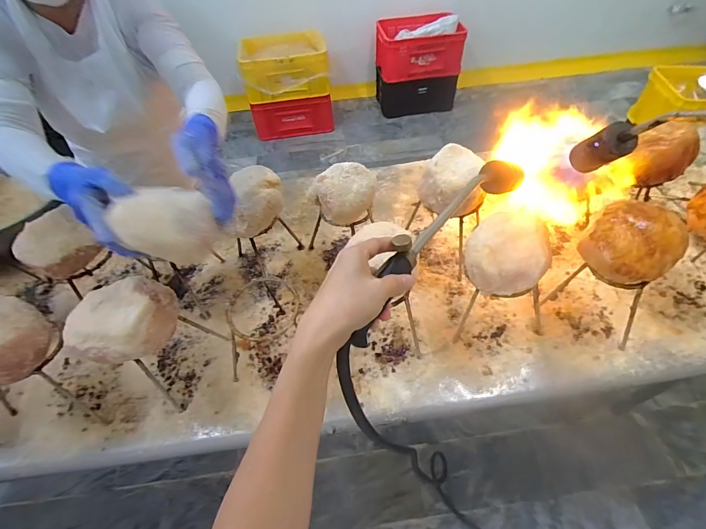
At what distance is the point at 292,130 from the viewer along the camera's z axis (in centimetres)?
268.4

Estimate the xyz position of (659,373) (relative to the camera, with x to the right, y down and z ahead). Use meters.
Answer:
(0.532, 0.190, 0.631)

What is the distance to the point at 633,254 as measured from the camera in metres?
0.518

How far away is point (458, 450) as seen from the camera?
124.9 centimetres

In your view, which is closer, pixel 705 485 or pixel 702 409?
pixel 705 485

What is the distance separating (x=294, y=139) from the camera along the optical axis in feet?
9.167

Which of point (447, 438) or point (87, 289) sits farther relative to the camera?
point (447, 438)

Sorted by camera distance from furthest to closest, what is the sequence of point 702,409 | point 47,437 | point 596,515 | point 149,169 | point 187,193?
point 702,409 > point 596,515 > point 149,169 > point 47,437 > point 187,193

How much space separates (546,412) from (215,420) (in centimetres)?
113.2

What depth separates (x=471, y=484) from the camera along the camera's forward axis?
47.53 inches

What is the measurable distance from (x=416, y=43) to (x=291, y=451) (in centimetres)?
276.6

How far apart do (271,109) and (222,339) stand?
2215 mm

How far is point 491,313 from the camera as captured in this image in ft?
2.353

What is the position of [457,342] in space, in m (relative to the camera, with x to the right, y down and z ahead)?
(0.197, 0.147, 0.684)

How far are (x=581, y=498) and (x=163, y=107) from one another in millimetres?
1611

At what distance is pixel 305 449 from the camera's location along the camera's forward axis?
269mm

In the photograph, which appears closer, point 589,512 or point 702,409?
point 589,512

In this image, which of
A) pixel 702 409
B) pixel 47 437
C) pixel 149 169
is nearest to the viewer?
pixel 47 437

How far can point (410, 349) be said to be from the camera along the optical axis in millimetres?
675

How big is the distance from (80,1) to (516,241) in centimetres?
86.6

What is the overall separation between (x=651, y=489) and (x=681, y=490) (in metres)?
0.095

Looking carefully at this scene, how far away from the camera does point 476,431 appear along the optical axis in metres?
1.301

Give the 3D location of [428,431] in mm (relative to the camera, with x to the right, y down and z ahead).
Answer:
(269, 595, 1294)
